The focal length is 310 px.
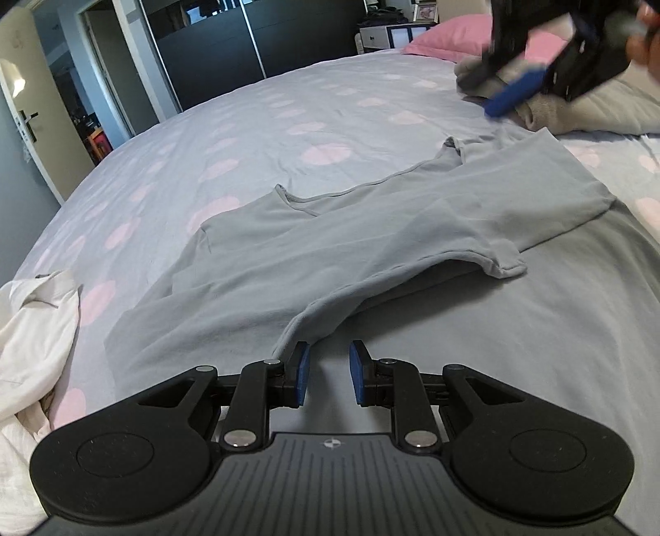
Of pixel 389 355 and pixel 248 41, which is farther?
pixel 248 41

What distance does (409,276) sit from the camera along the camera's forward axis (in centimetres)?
16.9

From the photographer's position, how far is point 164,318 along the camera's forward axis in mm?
202

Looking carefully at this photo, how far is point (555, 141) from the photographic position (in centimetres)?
29.1

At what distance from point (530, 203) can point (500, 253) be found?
80 millimetres

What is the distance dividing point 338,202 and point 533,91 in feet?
0.696

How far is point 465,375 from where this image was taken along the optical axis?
0.286 ft

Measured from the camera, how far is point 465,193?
24.9cm

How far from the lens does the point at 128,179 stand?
2.079 feet

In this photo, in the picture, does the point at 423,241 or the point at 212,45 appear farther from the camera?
the point at 212,45

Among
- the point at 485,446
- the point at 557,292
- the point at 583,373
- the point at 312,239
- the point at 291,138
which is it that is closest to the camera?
the point at 485,446

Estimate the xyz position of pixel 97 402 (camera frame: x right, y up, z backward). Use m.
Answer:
(-0.203, -0.112, -0.193)

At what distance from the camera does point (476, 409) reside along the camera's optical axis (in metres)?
0.066

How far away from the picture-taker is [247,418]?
6.7 cm

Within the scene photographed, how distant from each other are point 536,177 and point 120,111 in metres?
3.901

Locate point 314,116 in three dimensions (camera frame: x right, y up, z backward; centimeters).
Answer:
(-3.3, 32.0, -57.0)

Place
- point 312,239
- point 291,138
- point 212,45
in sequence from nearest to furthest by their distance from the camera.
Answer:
point 312,239 < point 291,138 < point 212,45

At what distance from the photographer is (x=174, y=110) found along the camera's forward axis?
1.892 metres

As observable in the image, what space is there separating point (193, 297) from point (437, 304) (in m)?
0.170

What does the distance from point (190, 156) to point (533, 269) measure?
0.643 metres

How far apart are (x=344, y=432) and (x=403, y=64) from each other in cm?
111.7

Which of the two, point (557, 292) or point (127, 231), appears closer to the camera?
point (557, 292)

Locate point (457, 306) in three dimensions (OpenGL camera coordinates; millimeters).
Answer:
(84, -22, -191)
